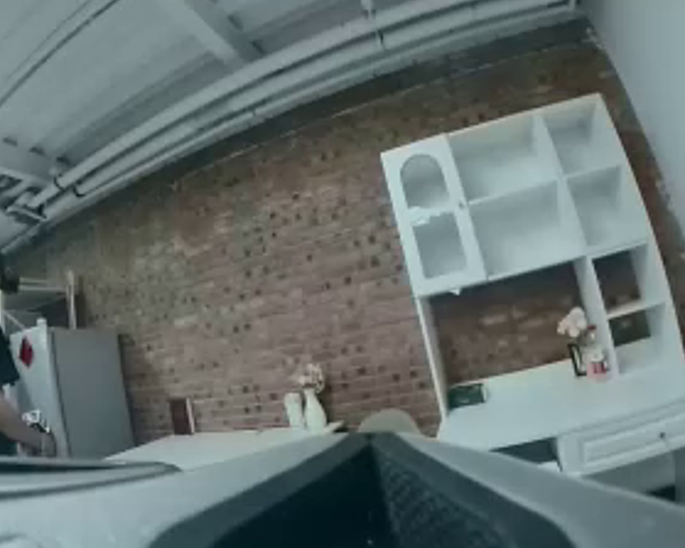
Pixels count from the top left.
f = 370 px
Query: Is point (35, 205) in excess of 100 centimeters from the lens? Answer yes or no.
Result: yes
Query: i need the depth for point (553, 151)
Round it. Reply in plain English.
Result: Roughly 139 centimeters from the viewpoint.
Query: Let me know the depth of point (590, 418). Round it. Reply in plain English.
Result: Estimated at 99 centimeters.
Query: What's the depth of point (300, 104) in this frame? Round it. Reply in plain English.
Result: It's about 220 centimeters away.
